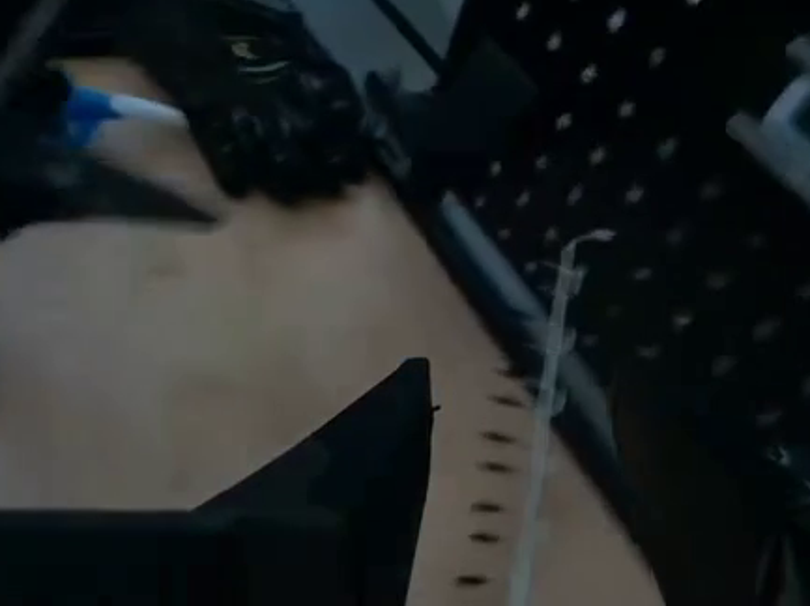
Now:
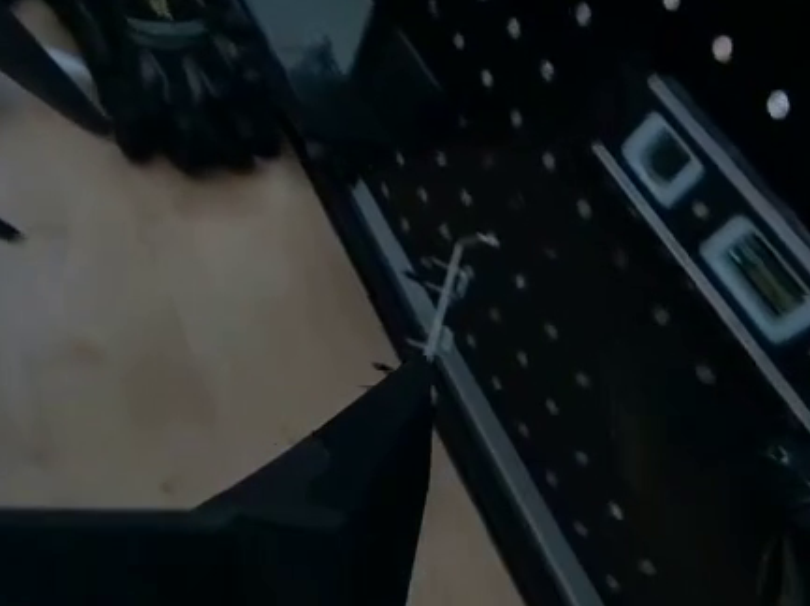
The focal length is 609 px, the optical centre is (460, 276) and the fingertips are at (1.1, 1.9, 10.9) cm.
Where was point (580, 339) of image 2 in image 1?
[718, 324]
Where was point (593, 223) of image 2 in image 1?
[724, 204]
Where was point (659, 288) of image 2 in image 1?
[809, 261]
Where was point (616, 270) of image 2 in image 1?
[753, 250]
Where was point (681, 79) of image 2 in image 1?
out of view
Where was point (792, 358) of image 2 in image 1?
out of view
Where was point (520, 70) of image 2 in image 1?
[626, 61]
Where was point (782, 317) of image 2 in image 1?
out of view
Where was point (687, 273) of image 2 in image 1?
out of view
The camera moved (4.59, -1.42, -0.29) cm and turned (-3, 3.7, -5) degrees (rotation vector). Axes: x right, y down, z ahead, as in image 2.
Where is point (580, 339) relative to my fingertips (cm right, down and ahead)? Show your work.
In image 1: (718, 324)
Lens distortion: small
With the camera's turn undone = (718, 324) rotated by (3, -3.7, 5) degrees = (668, 311)
Shift in x = 668 - 580 = 88 px
Pixels from centre = 668 - 460 = 208 px
Depth = (focal length * move right - pixels from centre * move ahead) / shift = (609 * 4.59 - 208 * (-0.29)) / 88 = (2795.31 - (-60.32)) / 88 = 2855.63 / 88 = 32.5 cm
Right of the camera = (x - centre x) * depth / focal length = (580 - 460) * 32.5 / 609 = 6.4 cm
Down from the camera = (y - centre y) * depth / focal length = (339 - 276) * 32.5 / 609 = 3.4 cm
From the fingertips = (right, down, depth) - fingertips = (6.4, 3.4, 32.5) - (1.1, 1.9, 10.9) = (5.3, 1.5, 21.6) cm
Would closing now pinch that exact spot? no
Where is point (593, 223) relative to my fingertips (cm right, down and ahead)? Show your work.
In image 1: (724, 204)
Lens distortion: small
With the camera's turn undone = (724, 204) rotated by (3, -3.7, 5) degrees = (687, 195)
Shift in x = 687 - 593 = 94 px
Pixels from centre = 687 - 460 = 227 px
Depth = (focal length * move right - pixels from centre * move ahead) / shift = (609 * 4.59 - 227 * (-0.29)) / 94 = (2795.31 - (-65.83)) / 94 = 2861.14 / 94 = 30.4 cm
Right of the camera = (x - centre x) * depth / focal length = (593 - 460) * 30.4 / 609 = 6.6 cm
Down from the camera = (y - centre y) * depth / focal length = (223 - 276) * 30.4 / 609 = -2.6 cm
From the fingertips = (right, down, depth) - fingertips = (6.6, -2.6, 30.4) - (1.1, 1.9, 10.9) = (5.5, -4.5, 19.5) cm
Would closing now pinch that exact spot? no
